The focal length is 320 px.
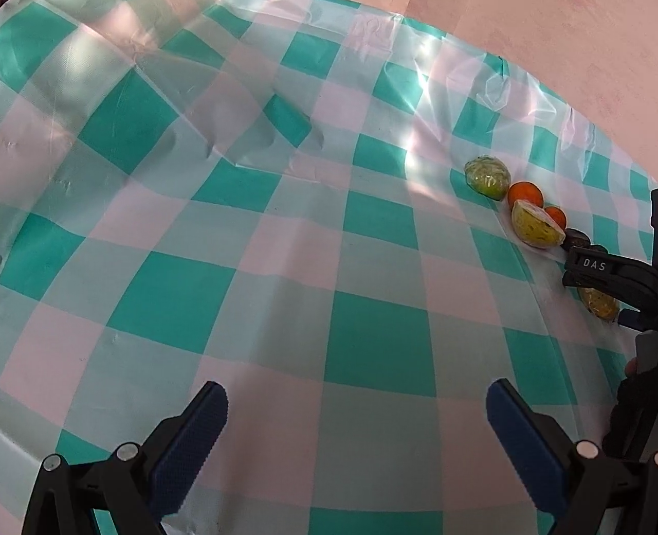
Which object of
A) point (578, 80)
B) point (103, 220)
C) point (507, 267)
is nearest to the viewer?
point (103, 220)

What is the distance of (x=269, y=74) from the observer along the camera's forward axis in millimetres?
293

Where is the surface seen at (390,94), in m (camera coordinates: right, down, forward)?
(0.068, -0.206, 0.331)

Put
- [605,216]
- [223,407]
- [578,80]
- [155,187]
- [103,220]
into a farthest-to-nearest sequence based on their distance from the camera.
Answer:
[578,80], [605,216], [155,187], [103,220], [223,407]

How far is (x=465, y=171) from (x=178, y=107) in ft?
1.016

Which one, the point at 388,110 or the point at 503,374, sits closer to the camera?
the point at 503,374

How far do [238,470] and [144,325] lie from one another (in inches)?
3.21

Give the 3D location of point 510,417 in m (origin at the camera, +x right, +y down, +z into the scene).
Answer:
(0.057, 0.047, 0.080)

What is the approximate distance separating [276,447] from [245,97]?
9.85 inches

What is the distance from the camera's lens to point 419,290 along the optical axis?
0.626 feet

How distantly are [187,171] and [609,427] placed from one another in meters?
0.367

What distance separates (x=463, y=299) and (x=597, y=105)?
78.1 cm

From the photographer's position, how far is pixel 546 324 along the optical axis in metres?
0.196

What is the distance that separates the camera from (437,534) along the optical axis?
0.089 m

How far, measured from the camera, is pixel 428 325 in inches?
6.76

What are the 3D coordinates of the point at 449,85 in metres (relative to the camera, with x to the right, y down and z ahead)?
(0.141, -0.228, 0.324)

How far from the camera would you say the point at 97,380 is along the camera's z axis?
0.108 m

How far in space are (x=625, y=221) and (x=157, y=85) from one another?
577 millimetres

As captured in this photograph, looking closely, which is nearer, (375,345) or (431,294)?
(375,345)

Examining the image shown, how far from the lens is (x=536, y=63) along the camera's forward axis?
1.919 ft

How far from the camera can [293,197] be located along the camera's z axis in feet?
0.770

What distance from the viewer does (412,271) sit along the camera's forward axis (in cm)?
20.3

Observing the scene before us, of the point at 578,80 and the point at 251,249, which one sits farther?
the point at 578,80
